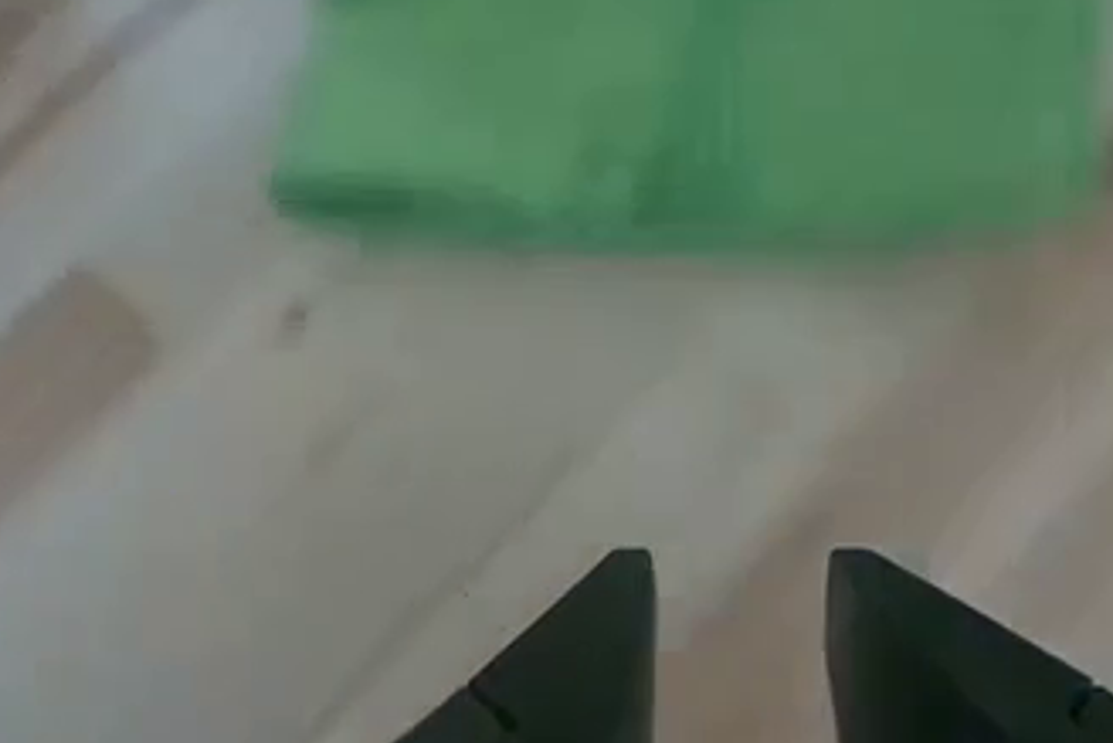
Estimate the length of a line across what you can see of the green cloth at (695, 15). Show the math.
Actual span ≈ 21.0 cm
Endpoints: (320, 15), (1101, 15)
Span in the image = 1101 − 320 = 781 px
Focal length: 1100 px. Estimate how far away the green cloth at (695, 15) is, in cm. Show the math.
Depth = focal length × actual span ÷ span in the image = 1100 × 21.0 ÷ 781 = 29.6 cm
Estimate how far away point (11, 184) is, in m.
0.292
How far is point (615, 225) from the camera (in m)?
0.281
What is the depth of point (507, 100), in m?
0.292
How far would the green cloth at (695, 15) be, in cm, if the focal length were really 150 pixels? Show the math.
Depth = focal length × actual span ÷ span in the image = 150 × 21.0 ÷ 781 = 4.0 cm
